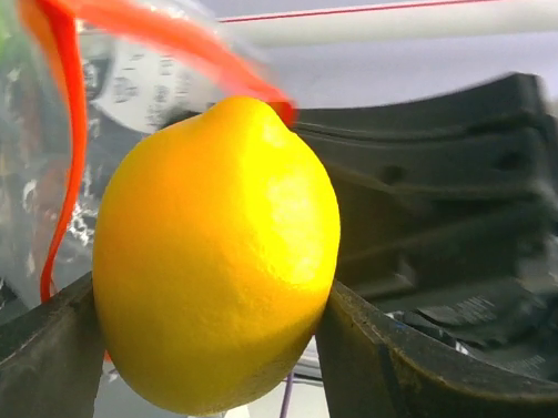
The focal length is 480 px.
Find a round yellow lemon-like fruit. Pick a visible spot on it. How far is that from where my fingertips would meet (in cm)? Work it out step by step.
Where the fingertips would meet: pixel (209, 283), depth ~ 14.9 cm
Round yellow lemon-like fruit: pixel (217, 224), depth ~ 10.1 cm
Forward = object depth - fingertip depth = 10.1 - 14.9 = -4.8 cm
Right of the fingertips ~ 0.2 cm
Down from the fingertips ~ -1.8 cm
Straight-line distance = sqrt(forward**2 + right**2 + down**2) = sqrt((-4.8)**2 + 0.2**2 + (-1.8)**2) = 5.1 cm
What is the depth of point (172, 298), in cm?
10.4
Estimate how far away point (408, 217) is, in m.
0.157
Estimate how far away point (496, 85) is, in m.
0.154
